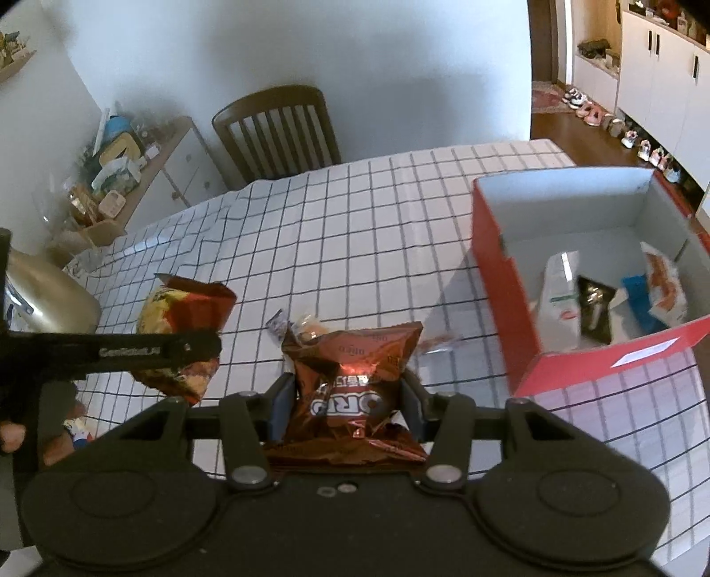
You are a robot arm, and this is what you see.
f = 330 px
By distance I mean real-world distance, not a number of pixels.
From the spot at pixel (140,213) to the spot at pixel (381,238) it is 70 centimetres.
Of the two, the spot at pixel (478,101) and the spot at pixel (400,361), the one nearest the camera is the spot at pixel (400,361).
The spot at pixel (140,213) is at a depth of 75 centimetres.
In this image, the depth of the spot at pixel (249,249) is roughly 51 centimetres.
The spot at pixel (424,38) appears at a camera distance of 81 centimetres.
